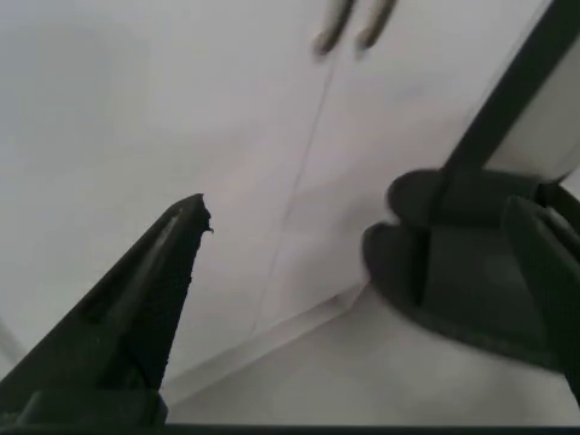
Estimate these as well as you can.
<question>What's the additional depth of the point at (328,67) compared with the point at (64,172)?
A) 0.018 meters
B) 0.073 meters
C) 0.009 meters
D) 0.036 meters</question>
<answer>B</answer>
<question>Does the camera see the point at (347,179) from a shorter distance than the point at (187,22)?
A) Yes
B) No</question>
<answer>B</answer>
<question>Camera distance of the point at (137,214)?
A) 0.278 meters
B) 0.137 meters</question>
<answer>A</answer>
